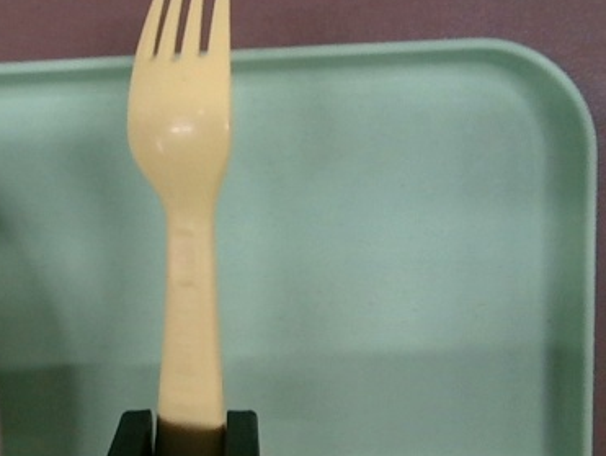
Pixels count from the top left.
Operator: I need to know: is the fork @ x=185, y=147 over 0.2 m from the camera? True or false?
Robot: False
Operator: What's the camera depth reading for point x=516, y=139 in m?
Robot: Depth: 0.200 m.
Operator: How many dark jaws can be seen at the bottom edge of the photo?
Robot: Two jaws
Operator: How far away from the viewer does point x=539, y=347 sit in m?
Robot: It's about 0.210 m away.
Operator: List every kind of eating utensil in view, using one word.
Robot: Fork
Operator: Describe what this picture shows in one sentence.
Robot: A black gripper holds a pale-yellow fork over a light green tray with a rounded corner, resting on a dark reddish-brown surface.
